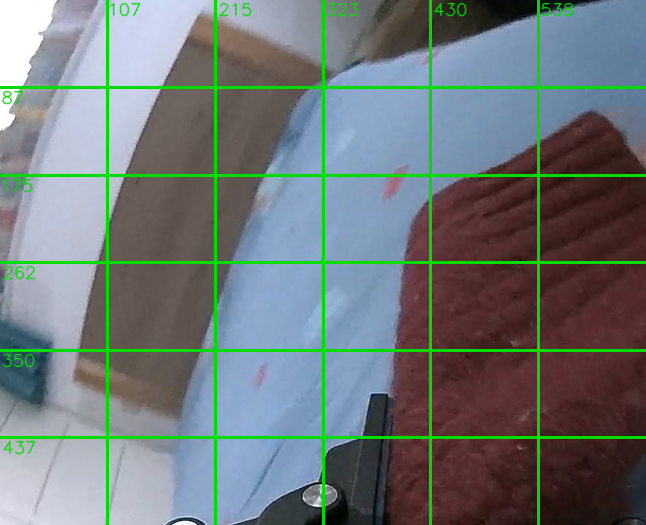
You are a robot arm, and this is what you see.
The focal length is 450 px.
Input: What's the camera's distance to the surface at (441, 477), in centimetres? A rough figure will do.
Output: 7 cm.
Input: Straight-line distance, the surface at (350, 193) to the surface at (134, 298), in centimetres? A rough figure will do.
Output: 135 cm.
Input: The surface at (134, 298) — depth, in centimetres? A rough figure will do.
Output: 165 cm.
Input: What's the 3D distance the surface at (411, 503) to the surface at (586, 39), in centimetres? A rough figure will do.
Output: 29 cm.
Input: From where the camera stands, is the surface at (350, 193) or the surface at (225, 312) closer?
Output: The surface at (350, 193).
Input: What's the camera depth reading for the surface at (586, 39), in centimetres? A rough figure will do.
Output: 23 cm.
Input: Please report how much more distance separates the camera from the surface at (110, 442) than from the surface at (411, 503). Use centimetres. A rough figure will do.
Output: 179 cm.
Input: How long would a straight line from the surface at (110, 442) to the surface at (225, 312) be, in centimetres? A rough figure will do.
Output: 115 cm.
